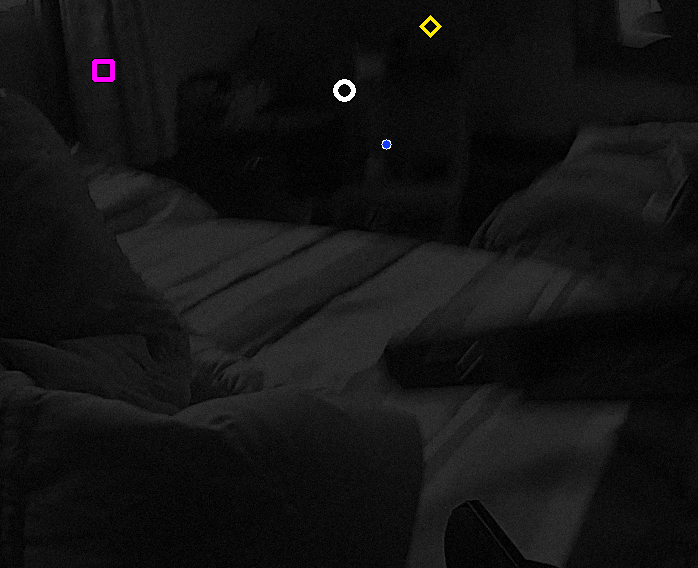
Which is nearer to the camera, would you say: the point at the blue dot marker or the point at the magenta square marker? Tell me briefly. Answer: The point at the magenta square marker.
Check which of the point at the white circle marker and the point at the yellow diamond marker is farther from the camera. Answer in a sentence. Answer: I'd go with the point at the yellow diamond marker.
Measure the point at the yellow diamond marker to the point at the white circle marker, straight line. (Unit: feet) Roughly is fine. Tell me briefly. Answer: roughly 3 ft
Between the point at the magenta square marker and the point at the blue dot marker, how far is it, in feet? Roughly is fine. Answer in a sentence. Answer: It comes to 3 ft.
